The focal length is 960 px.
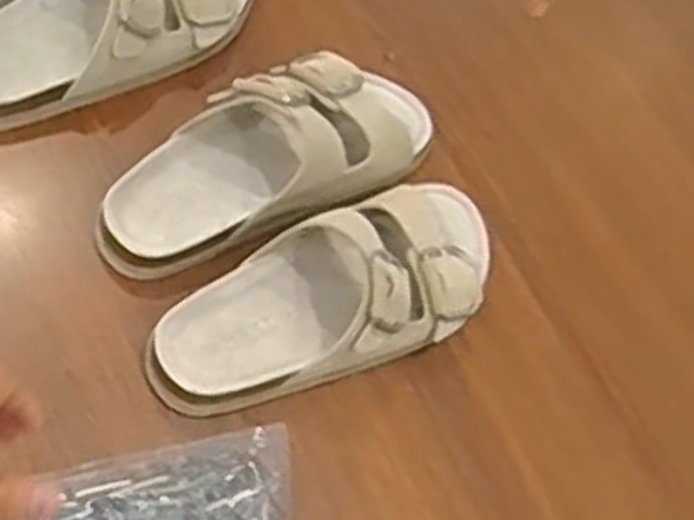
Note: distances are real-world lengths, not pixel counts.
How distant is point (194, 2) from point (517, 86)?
25.0 centimetres

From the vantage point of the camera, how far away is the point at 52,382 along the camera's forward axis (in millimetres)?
571

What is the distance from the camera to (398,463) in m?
0.611

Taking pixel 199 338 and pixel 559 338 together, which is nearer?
pixel 199 338

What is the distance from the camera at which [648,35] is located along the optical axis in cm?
83.1

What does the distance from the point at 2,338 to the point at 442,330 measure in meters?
0.274

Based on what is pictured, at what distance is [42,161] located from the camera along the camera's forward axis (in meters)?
0.632

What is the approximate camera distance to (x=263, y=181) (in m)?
0.661

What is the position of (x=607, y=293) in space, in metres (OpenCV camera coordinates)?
(0.161, 0.025, 0.719)

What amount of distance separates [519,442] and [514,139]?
8.95 inches

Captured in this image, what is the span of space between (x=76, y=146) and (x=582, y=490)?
1.268ft

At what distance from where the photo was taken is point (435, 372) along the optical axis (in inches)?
25.62

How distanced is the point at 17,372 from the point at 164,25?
0.831 ft

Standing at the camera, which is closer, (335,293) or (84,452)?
(84,452)

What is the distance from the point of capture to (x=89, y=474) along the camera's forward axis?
535mm

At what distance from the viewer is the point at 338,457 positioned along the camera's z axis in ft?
1.980

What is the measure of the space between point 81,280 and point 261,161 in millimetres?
148

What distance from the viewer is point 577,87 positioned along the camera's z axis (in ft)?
2.610

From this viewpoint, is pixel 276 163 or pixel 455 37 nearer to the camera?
pixel 276 163

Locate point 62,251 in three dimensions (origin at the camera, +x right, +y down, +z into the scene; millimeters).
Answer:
(-183, -7, 608)

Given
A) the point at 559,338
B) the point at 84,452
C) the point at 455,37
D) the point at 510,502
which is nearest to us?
the point at 84,452

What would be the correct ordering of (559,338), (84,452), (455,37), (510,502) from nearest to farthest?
(84,452), (510,502), (559,338), (455,37)

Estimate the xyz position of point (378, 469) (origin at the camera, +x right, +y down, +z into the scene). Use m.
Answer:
(0.016, 0.127, 0.606)
